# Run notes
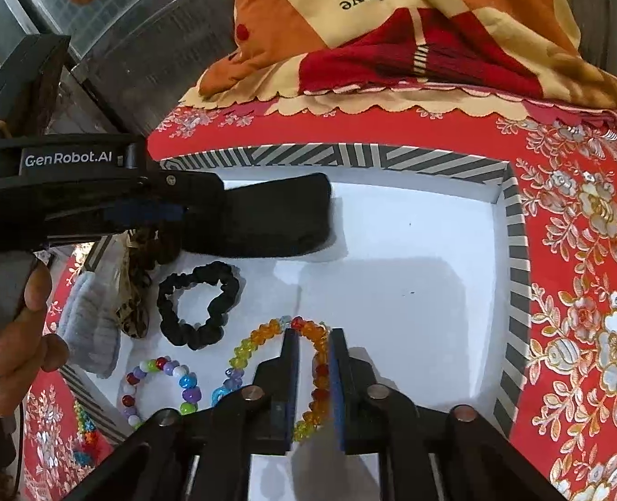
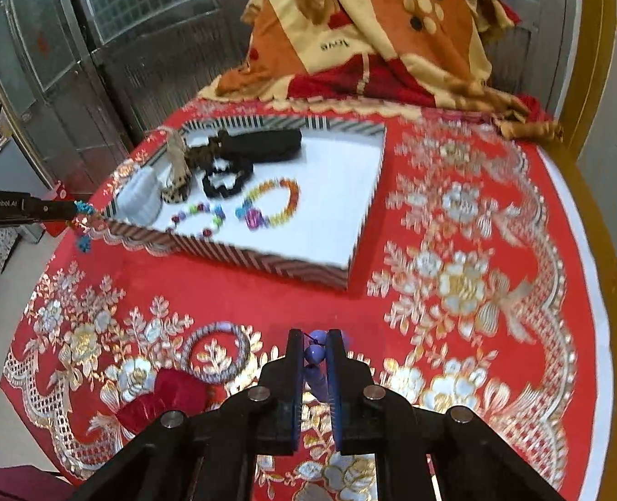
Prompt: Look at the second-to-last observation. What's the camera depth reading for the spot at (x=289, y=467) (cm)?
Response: The depth of the spot at (x=289, y=467) is 11.4 cm.

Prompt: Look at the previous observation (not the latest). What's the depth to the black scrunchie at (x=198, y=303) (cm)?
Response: From the lens, the black scrunchie at (x=198, y=303) is about 18.5 cm away.

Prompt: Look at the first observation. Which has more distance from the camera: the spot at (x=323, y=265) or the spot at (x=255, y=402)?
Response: Comparing the spot at (x=255, y=402) with the spot at (x=323, y=265), the object at greater depth is the spot at (x=323, y=265).

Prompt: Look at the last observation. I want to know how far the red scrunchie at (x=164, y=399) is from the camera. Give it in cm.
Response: The depth at the red scrunchie at (x=164, y=399) is 17.5 cm.

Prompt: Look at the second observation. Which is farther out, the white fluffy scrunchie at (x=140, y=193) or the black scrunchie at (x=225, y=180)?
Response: Between the white fluffy scrunchie at (x=140, y=193) and the black scrunchie at (x=225, y=180), the one lying at greater depth is the black scrunchie.

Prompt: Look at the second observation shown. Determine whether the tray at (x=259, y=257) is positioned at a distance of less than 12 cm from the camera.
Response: no

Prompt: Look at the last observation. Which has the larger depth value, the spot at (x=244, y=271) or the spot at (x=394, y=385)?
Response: Measured from the camera, the farther of the spot at (x=244, y=271) and the spot at (x=394, y=385) is the spot at (x=244, y=271).

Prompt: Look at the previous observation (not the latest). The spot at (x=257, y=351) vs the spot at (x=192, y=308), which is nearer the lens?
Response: Comparing the spot at (x=257, y=351) with the spot at (x=192, y=308), the nearer to the camera is the spot at (x=257, y=351).

